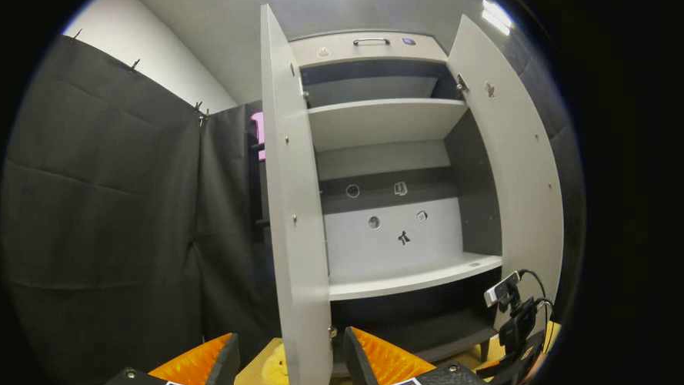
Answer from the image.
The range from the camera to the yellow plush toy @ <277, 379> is 33.9 cm.
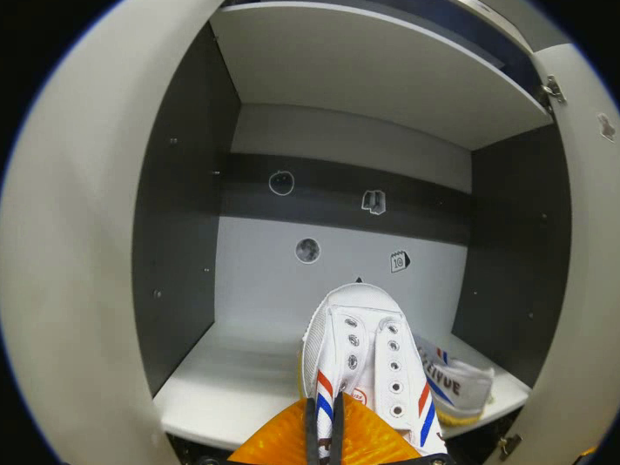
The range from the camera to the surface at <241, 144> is 30.7 cm.
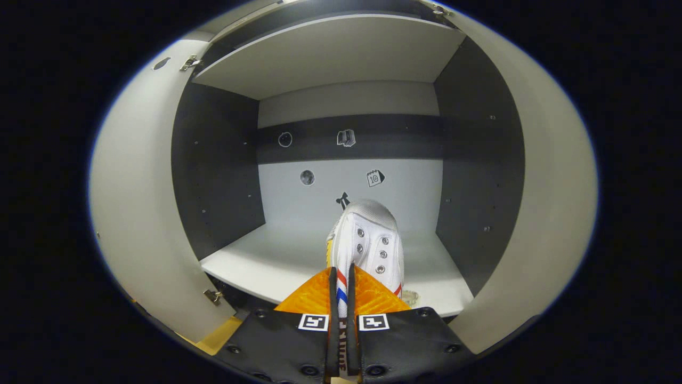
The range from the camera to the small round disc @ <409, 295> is 19.4 cm.
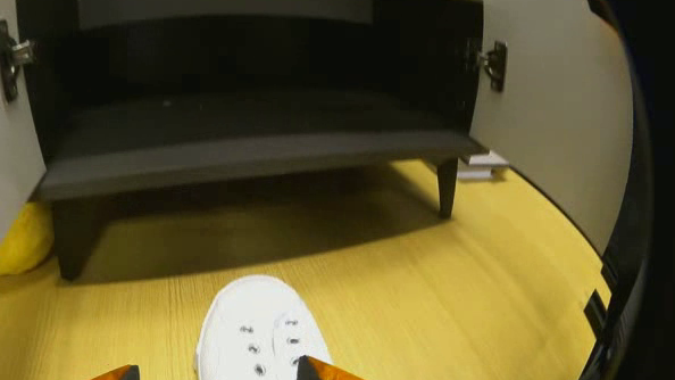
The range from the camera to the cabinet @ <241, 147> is 27.1 cm.
